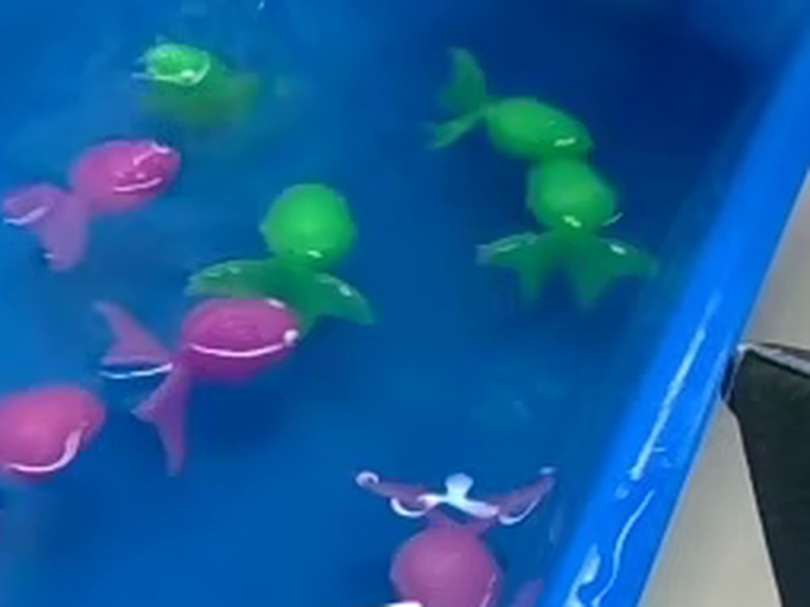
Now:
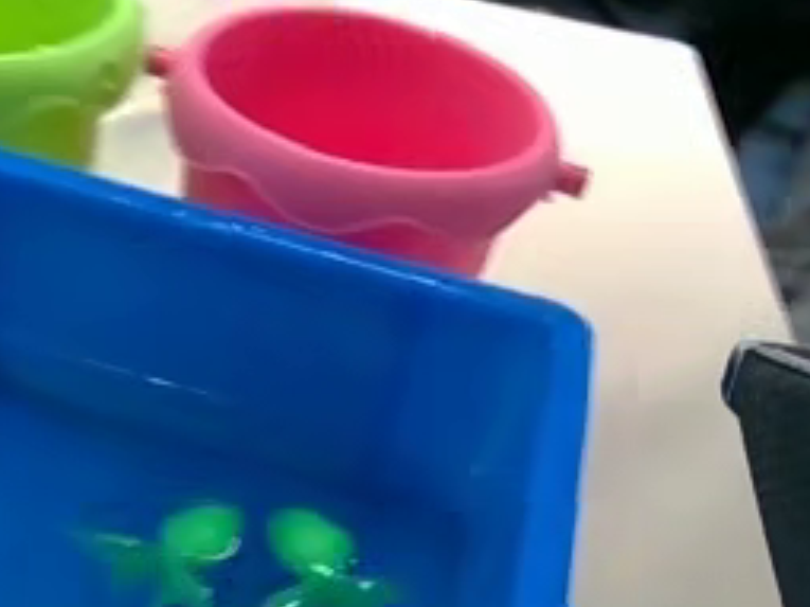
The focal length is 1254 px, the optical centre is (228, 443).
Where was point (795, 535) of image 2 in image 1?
on the gripper
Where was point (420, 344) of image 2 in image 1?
out of view
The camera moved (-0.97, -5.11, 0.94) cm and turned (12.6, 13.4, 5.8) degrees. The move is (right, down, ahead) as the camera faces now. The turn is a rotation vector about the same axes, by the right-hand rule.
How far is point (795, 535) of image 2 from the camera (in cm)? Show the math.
Match in image 1: it moves with the camera, so can't triangulate
Depth by eye ≈ 9.1 cm
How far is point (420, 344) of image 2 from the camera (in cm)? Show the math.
Match in image 1: out of view, so can't triangulate
Depth by eye ≈ 31.6 cm
